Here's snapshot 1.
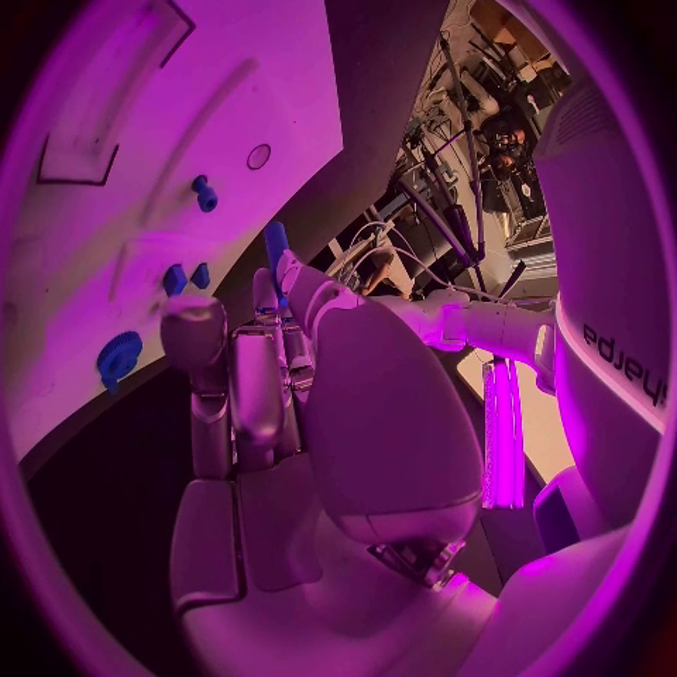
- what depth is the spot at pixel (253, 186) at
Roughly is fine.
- about 15 cm
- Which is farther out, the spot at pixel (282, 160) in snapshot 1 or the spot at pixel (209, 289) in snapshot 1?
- the spot at pixel (209, 289) in snapshot 1
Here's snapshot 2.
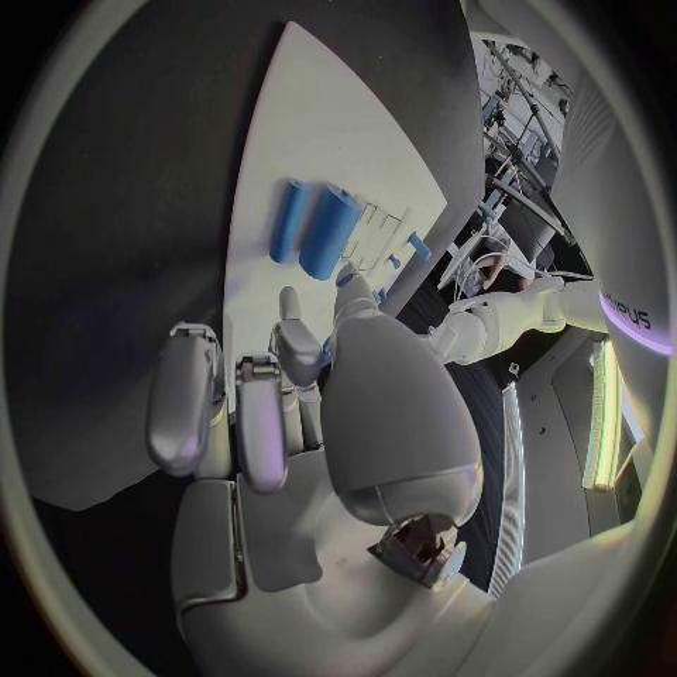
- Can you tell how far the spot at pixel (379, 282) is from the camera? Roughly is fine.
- about 35 cm
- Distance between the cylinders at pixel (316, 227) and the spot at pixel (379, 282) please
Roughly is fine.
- about 24 cm
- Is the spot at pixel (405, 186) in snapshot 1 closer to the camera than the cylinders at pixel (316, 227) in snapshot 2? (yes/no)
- no
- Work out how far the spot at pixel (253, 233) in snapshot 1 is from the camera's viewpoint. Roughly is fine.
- about 22 cm
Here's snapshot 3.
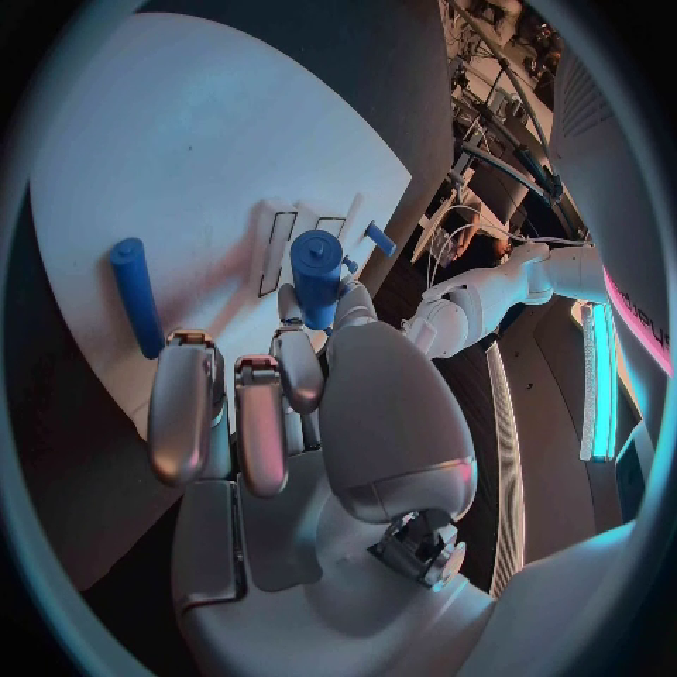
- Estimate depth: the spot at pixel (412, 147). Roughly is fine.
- about 20 cm
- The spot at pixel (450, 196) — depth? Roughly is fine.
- about 115 cm
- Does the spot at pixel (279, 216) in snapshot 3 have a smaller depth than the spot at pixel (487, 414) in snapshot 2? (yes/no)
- yes
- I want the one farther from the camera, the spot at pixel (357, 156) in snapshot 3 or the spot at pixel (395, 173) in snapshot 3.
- the spot at pixel (395, 173) in snapshot 3
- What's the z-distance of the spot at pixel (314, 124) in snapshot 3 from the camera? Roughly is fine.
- about 9 cm
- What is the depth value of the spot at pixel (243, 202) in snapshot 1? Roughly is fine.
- about 16 cm
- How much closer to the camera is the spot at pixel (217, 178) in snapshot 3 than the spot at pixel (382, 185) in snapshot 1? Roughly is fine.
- 38 cm
